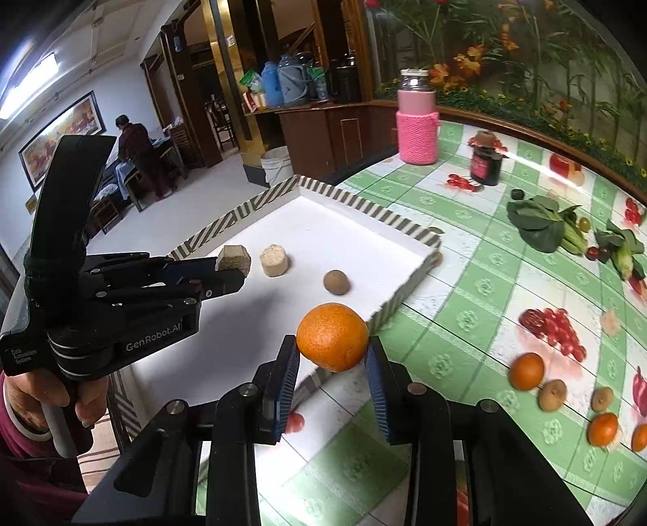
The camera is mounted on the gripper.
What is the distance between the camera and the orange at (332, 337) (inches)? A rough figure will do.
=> Around 4 in.
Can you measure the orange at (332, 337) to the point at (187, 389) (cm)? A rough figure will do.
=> Around 17 cm.
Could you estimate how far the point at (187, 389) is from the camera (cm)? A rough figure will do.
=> Around 18 cm.
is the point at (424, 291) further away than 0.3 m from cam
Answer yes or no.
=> No.
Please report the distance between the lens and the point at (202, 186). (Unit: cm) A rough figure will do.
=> Around 260 cm.
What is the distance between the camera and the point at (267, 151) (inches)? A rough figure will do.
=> Around 73 in.
